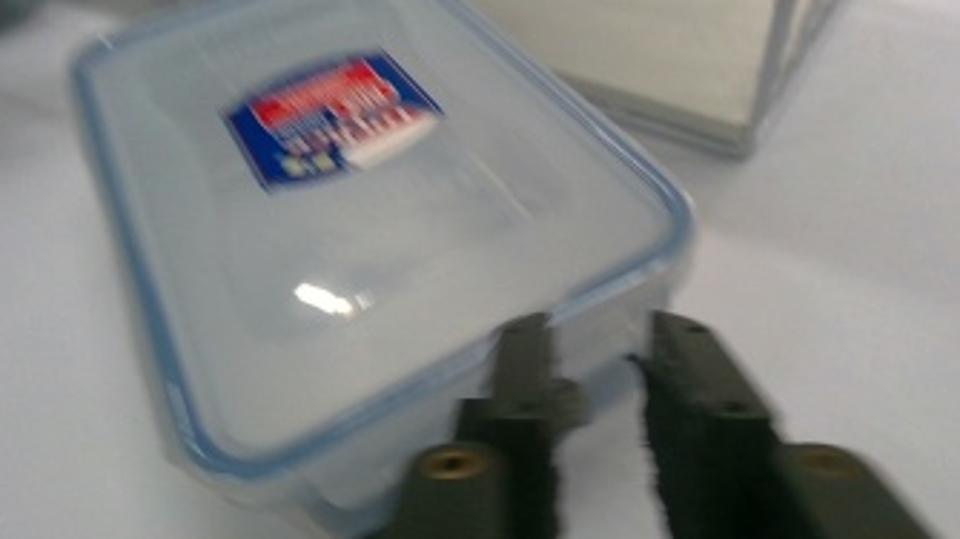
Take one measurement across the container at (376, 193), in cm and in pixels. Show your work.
Real span ≈ 12.8 cm
Edges: (141, 309), (651, 166)
Span in pixels = sqrt((651 - 141)^2 + (309 - 166)^2) = 530 px
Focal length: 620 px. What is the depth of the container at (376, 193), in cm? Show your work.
Depth = focal length * real span / span in pixels = 620 * 12.8 / 530 = 15.0 cm
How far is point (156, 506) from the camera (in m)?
0.185
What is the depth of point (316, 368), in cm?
13.3
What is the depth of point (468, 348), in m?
0.133
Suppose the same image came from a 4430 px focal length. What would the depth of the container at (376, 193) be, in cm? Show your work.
Depth = focal length * real span / span in pixels = 4430 * 12.8 / 530 = 107.0 cm
